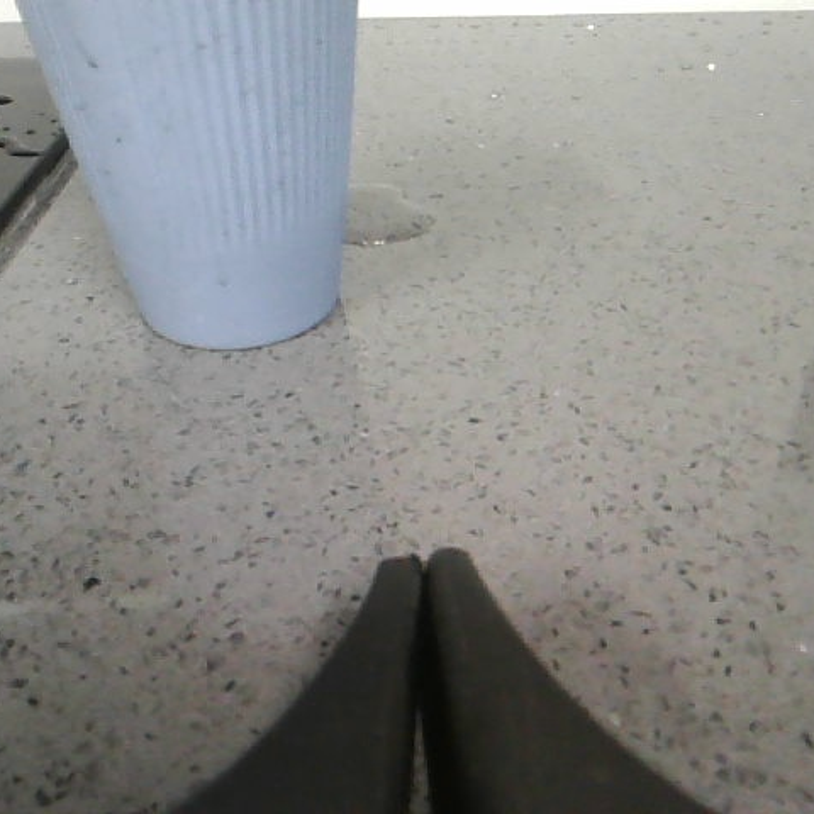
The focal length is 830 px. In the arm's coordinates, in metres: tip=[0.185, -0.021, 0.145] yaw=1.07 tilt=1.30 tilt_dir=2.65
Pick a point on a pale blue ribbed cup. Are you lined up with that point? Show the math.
Pale blue ribbed cup: at (206, 161)
Going straight down, the gripper lands at: (443, 736)
Error right in the image: about -0.047 m
Error up in the image: about 0.104 m
Image right, in the arm's axes = (cos(yaw), sin(yaw)) = (cos(1.07), sin(1.07)) = (0.480, 0.877)
Image up, in the arm's axes = (-sin(yaw), cos(yaw)) = (-0.877, 0.480)
Move = error right * image right + error up * image up = -0.047 * (0.480, 0.877) + 0.104 * (-0.877, 0.480) = (-0.114, 0.009) m
New position = tip + move = (0.185, -0.021) + (-0.114, 0.009) = (0.071, -0.012) m
Length of the move = sqrt((-0.114)^2 + 0.009^2) = 0.114 m
Lined up (within 0.02 m)? 0.114 >= 0.02, so no
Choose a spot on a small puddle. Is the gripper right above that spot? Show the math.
Small puddle: at (385, 214)
Going straight down, the gripper lands at: (443, 736)
Error right in the image: about -0.013 m
Error up in the image: about 0.197 m
Image right, in the arm's axes = (cos(yaw), sin(yaw)) = (cos(1.07), sin(1.07)) = (0.480, 0.877)
Image up, in the arm's axes = (-sin(yaw), cos(yaw)) = (-0.877, 0.480)
Move = error right * image right + error up * image up = -0.013 * (0.480, 0.877) + 0.197 * (-0.877, 0.480) = (-0.179, 0.083) m
New position = tip + move = (0.185, -0.021) + (-0.179, 0.083) = (0.006, 0.062) m
Length of the move = sqrt((-0.179)^2 + 0.083^2) = 0.197 m
Lined up (within 0.02 m)? 0.197 >= 0.02, so no
